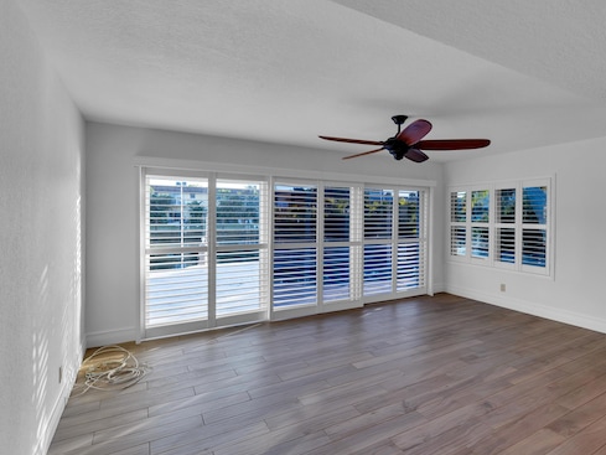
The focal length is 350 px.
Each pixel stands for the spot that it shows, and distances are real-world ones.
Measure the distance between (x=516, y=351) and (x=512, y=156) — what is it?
2830 millimetres

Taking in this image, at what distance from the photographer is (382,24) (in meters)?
1.72

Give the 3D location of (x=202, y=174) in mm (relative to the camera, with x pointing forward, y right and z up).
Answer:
(4323, -1168, 642)

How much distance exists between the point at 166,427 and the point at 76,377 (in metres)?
1.25

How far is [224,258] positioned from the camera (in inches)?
175

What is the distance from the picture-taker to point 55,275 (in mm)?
2512

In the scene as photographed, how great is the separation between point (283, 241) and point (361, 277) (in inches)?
55.2

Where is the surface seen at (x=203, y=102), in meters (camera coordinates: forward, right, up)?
(3.09, -0.83, 1.08)

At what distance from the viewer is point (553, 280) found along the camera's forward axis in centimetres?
442

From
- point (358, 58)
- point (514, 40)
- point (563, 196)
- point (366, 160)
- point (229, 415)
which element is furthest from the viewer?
point (366, 160)

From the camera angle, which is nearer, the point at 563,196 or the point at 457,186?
the point at 563,196

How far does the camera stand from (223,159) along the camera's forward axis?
4395mm

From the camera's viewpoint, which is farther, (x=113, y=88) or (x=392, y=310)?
(x=392, y=310)

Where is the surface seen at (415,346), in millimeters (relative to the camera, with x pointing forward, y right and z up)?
(3682, 1199, -1246)

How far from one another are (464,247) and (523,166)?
5.34 ft

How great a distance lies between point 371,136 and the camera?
4.16 m

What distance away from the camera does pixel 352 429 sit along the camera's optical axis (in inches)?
92.3

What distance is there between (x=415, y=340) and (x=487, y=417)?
4.83 ft

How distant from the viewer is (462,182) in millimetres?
5638

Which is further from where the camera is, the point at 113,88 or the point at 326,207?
the point at 326,207

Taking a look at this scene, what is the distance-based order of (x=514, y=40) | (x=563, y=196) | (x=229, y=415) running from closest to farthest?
(x=514, y=40) < (x=229, y=415) < (x=563, y=196)

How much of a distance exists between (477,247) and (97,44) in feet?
17.8

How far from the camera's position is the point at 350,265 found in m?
5.25
